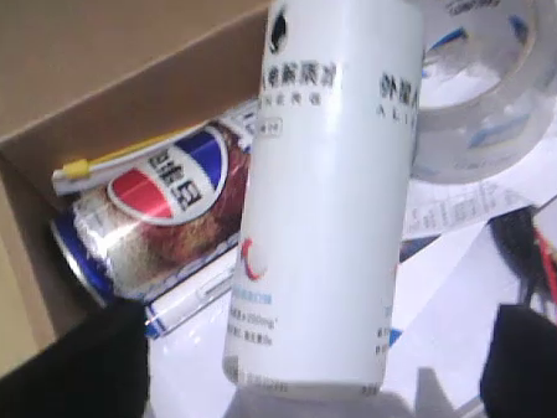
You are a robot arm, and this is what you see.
Could you estimate how far the surface at (191, 404) is from the camera? No need to be exact.
approx. 274 mm
i need the depth for the surface at (128, 381)
No need to be exact.
approx. 111 mm
Taking depth into account, what's the distance between the surface at (191, 397) and the surface at (128, 381)? No need to be exact.
approx. 173 mm
Report the point-to-point distance between the surface at (0, 406) and the surface at (156, 335). No need to be exact.
approx. 201 mm
Does the surface at (156, 335) lie farther from the camera than the surface at (0, 406)? True or false?
true
